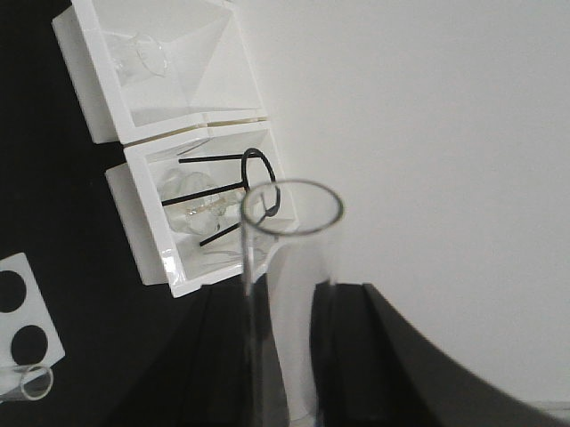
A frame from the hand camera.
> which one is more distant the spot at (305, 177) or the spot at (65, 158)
The spot at (305, 177).
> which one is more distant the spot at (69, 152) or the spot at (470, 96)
The spot at (470, 96).
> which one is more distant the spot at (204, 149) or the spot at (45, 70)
The spot at (204, 149).
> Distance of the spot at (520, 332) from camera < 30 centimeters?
Nope.
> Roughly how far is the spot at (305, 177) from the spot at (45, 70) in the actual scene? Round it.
33 centimeters.
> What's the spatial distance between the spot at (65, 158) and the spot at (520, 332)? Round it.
58 centimeters.
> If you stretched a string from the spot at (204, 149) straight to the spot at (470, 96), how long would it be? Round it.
33 centimeters.
